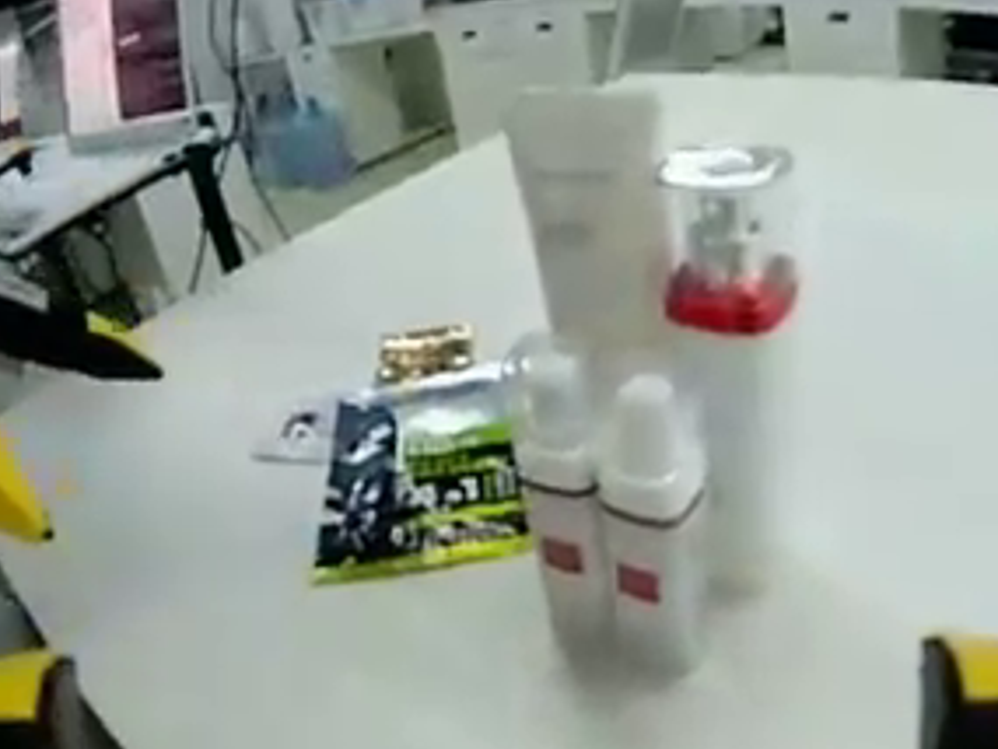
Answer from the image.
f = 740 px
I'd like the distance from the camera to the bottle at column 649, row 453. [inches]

7.8in

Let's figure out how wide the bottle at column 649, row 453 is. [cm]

2.9cm

